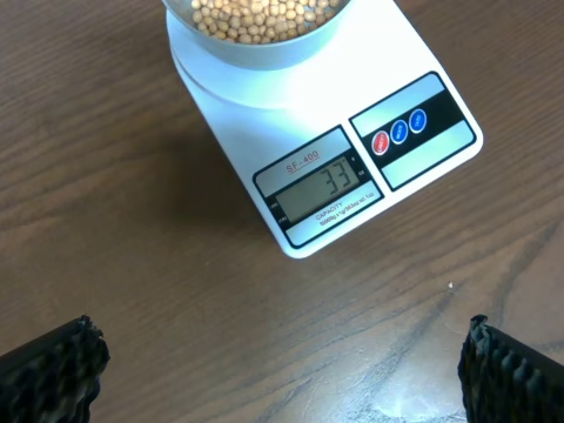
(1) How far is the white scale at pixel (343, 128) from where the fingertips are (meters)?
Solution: Approximately 0.179 metres.
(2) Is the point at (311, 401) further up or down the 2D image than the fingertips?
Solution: Down.
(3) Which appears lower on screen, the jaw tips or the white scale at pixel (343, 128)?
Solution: The jaw tips.
